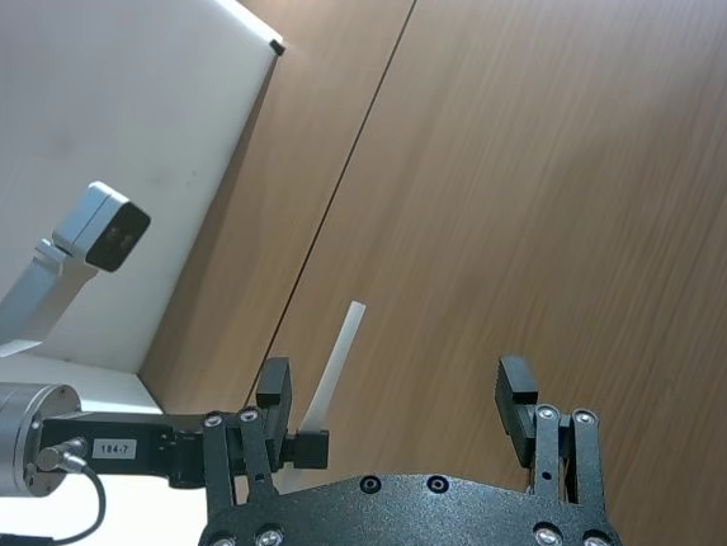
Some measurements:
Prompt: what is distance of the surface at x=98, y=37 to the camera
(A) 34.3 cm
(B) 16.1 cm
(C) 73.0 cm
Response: (C) 73.0 cm

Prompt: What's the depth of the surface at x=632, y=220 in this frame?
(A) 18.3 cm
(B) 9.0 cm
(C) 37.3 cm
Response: (C) 37.3 cm

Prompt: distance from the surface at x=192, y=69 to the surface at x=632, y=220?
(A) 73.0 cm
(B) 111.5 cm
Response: (A) 73.0 cm

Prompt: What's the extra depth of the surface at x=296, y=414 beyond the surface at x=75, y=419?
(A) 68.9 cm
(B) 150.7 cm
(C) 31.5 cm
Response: (C) 31.5 cm

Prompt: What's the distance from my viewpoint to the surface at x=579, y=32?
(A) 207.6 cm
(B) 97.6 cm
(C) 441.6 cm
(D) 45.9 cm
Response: (D) 45.9 cm

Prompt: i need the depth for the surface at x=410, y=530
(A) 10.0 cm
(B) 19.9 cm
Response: (A) 10.0 cm

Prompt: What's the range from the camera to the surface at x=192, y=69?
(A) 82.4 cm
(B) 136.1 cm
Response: (A) 82.4 cm

